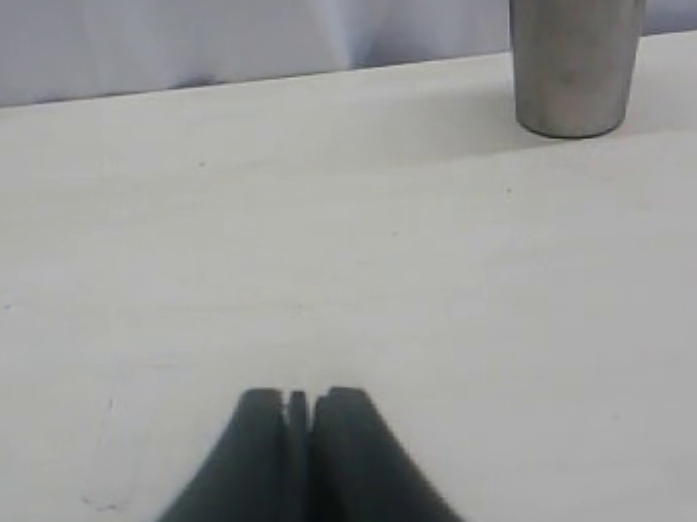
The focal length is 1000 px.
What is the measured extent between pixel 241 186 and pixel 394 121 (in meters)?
0.11

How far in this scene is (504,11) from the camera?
66.3 centimetres

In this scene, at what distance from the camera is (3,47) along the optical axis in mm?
638

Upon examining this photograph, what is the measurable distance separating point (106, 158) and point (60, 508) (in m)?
0.28

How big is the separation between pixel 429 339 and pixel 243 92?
0.29 m

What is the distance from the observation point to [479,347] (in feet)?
1.36

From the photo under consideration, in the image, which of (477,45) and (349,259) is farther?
(477,45)

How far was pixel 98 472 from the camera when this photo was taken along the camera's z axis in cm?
37.3

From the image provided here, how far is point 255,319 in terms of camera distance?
44.4 centimetres

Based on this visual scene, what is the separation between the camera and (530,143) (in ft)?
1.83

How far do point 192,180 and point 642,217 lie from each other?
0.24m

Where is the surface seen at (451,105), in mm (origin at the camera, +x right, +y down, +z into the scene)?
(63, -95, 610)

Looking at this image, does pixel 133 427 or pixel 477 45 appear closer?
pixel 133 427

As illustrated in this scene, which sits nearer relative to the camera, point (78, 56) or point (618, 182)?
point (618, 182)

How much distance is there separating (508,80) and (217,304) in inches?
10.79

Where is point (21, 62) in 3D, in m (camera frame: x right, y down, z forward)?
(-0.213, -0.129, 0.645)

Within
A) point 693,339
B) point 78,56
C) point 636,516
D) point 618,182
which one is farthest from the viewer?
point 78,56

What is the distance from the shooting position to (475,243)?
480mm

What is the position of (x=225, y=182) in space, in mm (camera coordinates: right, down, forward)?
(-69, -44, 553)

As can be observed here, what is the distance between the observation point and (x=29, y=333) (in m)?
0.45

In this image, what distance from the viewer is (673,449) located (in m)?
0.36

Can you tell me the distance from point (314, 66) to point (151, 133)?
12.3 centimetres

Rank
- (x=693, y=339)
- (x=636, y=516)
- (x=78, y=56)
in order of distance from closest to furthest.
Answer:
(x=636, y=516) < (x=693, y=339) < (x=78, y=56)
